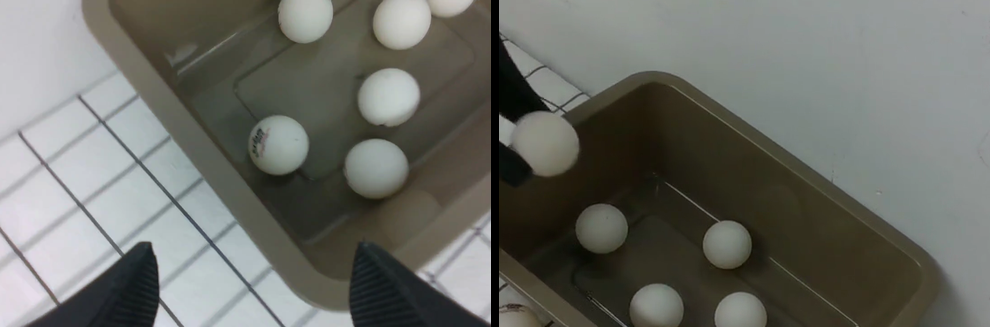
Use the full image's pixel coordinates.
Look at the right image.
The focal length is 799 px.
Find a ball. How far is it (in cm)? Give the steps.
Pixel: (546, 142)
Edge pixels: (523, 116), (569, 169)
Size in pixels = √((569 - 523)² + (169 - 116)²) = 70 px
Real size ≈ 4.1 cm
Distance from the camera = focal length × real size / size in pixels = 799 × 4.1 / 70 = 46.8 cm
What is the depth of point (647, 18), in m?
0.657
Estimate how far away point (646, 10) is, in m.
0.653
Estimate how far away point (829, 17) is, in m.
0.552
